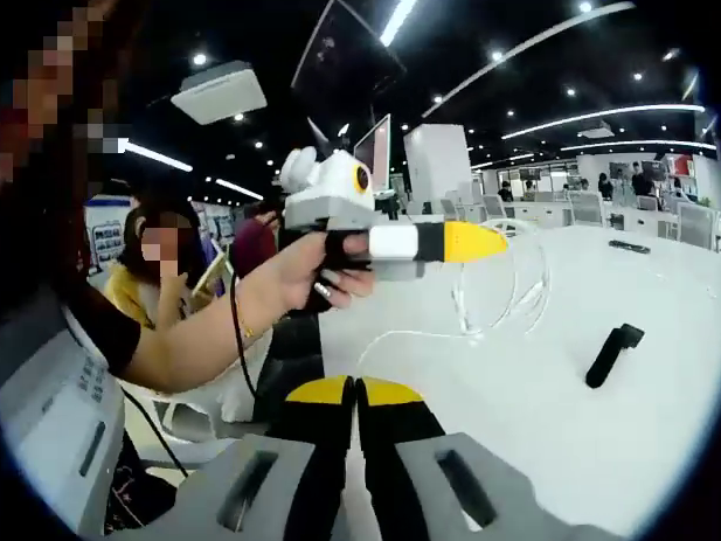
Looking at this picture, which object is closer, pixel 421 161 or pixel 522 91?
pixel 522 91

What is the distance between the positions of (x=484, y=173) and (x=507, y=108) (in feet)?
6.30

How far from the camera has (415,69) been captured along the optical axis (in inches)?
101.21

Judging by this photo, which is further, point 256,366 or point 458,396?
point 256,366

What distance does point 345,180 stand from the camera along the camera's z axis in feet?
0.65

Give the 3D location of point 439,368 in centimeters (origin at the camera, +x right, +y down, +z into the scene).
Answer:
(7.2, 8.8, 20.2)

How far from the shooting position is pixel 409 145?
497.5 cm

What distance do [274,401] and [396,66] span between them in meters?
0.94

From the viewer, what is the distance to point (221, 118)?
7.960 ft

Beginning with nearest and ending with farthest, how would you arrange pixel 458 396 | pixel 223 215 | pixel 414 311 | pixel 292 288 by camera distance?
1. pixel 458 396
2. pixel 292 288
3. pixel 414 311
4. pixel 223 215

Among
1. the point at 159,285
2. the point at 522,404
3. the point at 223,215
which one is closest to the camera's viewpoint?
the point at 522,404

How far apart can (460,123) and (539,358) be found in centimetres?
576.0

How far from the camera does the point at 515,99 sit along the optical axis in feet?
10.00

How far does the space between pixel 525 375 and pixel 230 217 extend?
6900mm

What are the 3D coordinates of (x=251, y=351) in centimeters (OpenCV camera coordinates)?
(-32.0, 23.9, 65.5)

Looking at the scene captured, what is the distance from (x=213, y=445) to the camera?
0.961ft

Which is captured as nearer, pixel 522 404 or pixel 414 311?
pixel 522 404

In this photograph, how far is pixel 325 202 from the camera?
188 mm

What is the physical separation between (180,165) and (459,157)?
19.125 feet

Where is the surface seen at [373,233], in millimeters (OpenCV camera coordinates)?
(9, -25, 165)

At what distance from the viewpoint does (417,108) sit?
3.86 m

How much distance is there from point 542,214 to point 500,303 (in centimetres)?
275.0

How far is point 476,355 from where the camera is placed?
0.21 meters
